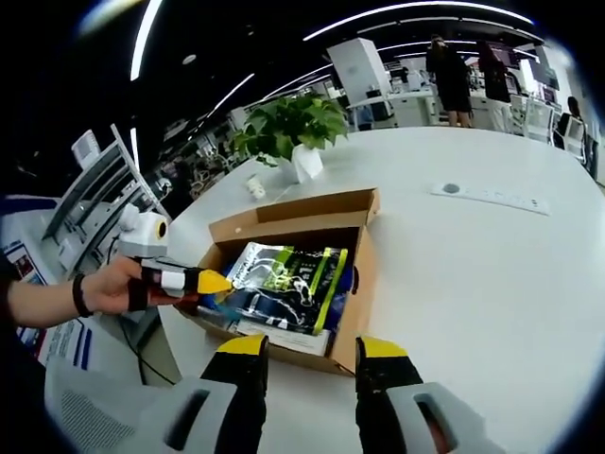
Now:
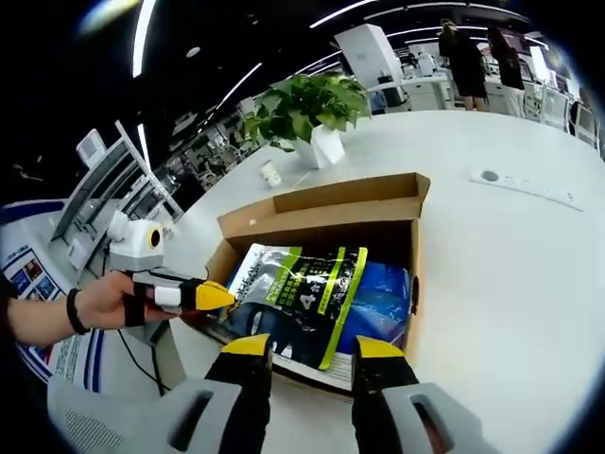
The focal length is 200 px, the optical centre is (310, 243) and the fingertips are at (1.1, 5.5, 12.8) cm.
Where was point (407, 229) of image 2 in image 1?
[356, 234]
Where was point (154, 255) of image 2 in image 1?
[159, 245]
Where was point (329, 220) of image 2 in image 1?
[301, 228]
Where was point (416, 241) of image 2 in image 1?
[359, 243]
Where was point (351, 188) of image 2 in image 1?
[318, 202]
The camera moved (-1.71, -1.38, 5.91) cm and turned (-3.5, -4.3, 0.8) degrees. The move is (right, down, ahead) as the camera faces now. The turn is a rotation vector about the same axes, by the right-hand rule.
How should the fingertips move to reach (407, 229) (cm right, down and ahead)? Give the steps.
Match in image 1: (356, 234)
Lens distortion: too large to triangulate
Depth by eye: about 17.2 cm
Right of the camera: about 9.1 cm
Down from the camera: about -1.3 cm
Offset = (right, down, depth) - fingertips = (9.1, -1.3, 17.2) - (1.1, 5.5, 12.8) = (8.0, -6.8, 4.4) cm
Between the fingers? no
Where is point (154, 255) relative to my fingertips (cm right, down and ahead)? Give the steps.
Match in image 1: (159, 245)
Lens distortion: too large to triangulate
Depth by eye: about 20.4 cm
Right of the camera: about -20.6 cm
Down from the camera: about 1.6 cm
Offset = (right, down, depth) - fingertips = (-20.6, 1.6, 20.4) - (1.1, 5.5, 12.8) = (-21.7, -3.9, 7.6) cm
Between the fingers? no
